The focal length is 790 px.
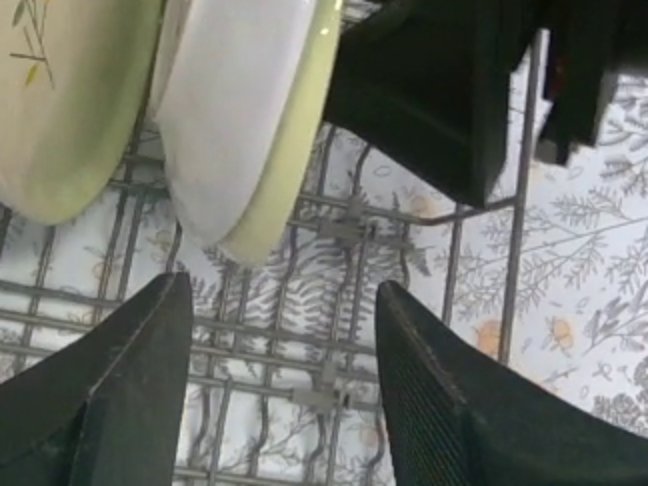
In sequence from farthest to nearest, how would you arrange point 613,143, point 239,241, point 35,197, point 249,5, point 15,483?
point 613,143
point 35,197
point 239,241
point 249,5
point 15,483

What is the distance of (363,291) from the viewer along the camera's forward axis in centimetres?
41.5

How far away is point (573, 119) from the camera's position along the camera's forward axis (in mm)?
206

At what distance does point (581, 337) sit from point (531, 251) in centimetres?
5.7

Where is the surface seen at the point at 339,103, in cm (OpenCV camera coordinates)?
(0.4, -4.4, 24.3)

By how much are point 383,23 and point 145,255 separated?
20.9 centimetres

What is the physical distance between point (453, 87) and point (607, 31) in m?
0.043

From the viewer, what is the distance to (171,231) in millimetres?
383

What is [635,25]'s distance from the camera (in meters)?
0.188

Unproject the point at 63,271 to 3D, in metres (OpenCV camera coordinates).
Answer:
(-0.123, 0.013, 0.364)

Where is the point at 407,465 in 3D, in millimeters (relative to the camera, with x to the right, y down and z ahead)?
(11, 30, 110)

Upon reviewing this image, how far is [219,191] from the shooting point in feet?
0.792

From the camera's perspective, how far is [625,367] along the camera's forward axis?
46.4 centimetres

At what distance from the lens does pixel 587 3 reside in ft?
0.581

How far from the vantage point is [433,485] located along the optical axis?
0.090 metres

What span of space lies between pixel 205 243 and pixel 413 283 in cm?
18.5

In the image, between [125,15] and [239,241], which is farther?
[125,15]

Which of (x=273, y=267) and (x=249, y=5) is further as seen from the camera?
(x=273, y=267)

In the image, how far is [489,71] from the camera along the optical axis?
0.624 feet

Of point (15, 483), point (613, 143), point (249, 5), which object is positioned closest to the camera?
point (15, 483)

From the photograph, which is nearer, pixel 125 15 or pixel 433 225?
pixel 125 15

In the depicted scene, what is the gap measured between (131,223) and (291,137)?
181 millimetres

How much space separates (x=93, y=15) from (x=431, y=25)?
17.2cm
